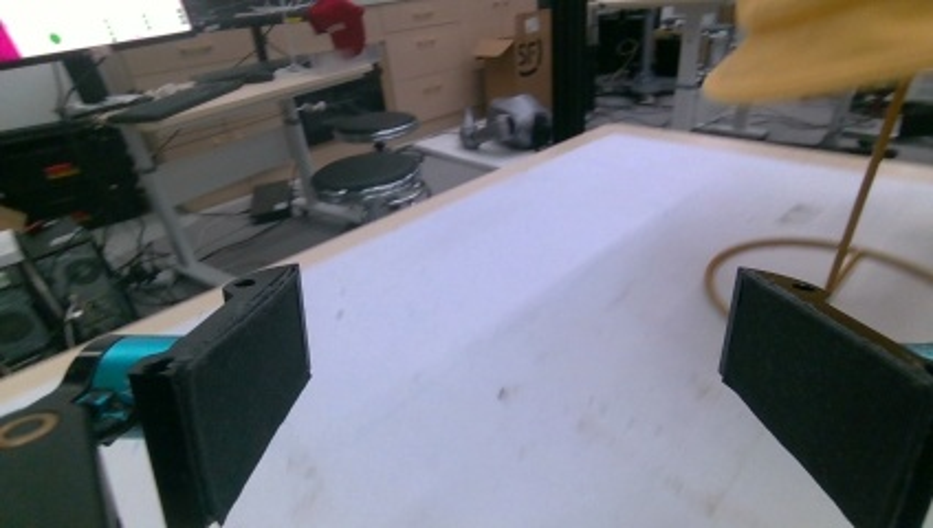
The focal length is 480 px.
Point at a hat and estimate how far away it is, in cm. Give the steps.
Position in the image: (337, 27)
Edges: (313, 27), (364, 27)
Apparent size = 364 - 313 = 51 px
Physical size ~ 17.4 cm
Depth = focal length * physical size / apparent size = 480 * 17.4 / 51 = 163.8 cm
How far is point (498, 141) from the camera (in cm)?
266.3
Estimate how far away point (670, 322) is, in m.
0.332
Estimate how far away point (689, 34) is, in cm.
191.2
